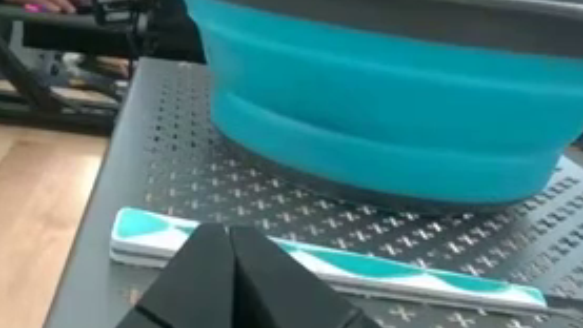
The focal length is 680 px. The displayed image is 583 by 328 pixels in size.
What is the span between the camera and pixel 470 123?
22.2 cm

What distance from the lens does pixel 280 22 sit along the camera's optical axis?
0.214m

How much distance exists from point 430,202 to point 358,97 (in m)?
0.049

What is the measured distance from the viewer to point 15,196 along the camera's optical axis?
54.5 cm

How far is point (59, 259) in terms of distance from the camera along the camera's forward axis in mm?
466

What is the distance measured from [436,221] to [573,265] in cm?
4.4

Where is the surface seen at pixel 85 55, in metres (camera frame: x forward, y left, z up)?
(1.121, 0.353, 0.185)

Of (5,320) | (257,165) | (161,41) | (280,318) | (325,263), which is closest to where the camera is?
(280,318)

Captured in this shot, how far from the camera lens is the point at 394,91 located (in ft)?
0.706

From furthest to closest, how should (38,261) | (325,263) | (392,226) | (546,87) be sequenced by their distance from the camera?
(38,261)
(392,226)
(546,87)
(325,263)

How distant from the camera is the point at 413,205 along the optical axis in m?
0.246

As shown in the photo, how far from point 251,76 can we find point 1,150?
47.6 cm

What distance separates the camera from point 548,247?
0.818 feet

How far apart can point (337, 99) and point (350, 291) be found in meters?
0.064

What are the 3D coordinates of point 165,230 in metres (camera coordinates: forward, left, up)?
(0.191, 0.036, -0.019)

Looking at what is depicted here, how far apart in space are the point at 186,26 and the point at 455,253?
21.11 inches

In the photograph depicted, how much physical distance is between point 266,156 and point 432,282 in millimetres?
81

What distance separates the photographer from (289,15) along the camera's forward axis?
0.210 meters

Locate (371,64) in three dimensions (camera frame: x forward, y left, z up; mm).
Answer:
(210, -23, 30)

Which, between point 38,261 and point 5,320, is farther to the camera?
point 38,261

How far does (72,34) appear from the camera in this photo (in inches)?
41.08

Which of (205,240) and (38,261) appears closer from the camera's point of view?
(205,240)

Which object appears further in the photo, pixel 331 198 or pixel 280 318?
pixel 331 198
